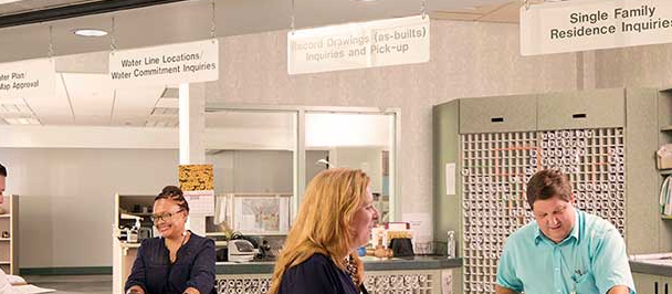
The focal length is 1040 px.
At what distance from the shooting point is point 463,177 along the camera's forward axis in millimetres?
9309

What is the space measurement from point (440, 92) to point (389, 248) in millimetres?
1700

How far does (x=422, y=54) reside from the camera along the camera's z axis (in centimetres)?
369

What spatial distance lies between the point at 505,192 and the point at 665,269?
188 cm

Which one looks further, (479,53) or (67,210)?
(67,210)

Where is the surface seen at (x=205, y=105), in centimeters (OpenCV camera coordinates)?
(-117, -37, 931)

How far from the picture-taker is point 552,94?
873 cm

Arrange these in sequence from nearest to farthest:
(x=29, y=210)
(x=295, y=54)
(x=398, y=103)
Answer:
(x=295, y=54)
(x=398, y=103)
(x=29, y=210)

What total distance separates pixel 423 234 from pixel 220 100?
2.28 meters

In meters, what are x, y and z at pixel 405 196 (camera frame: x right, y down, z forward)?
(0.65, 0.46, 9.79)

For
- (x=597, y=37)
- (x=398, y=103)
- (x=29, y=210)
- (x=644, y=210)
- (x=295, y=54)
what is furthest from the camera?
(x=29, y=210)

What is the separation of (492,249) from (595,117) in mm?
1519

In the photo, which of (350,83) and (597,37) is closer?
(597,37)

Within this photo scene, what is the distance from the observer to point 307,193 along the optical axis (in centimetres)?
303

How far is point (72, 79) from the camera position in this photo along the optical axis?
11520mm

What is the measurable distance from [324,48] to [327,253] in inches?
48.5

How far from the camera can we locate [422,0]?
4273 mm

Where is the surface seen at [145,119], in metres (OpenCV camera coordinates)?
(-3.27, -0.47, 17.91)

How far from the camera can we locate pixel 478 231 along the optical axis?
922 centimetres

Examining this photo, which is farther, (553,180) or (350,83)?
(350,83)

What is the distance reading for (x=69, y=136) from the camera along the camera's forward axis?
20.0 meters

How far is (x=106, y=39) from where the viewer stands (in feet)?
18.8

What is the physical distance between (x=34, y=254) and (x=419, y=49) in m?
18.3
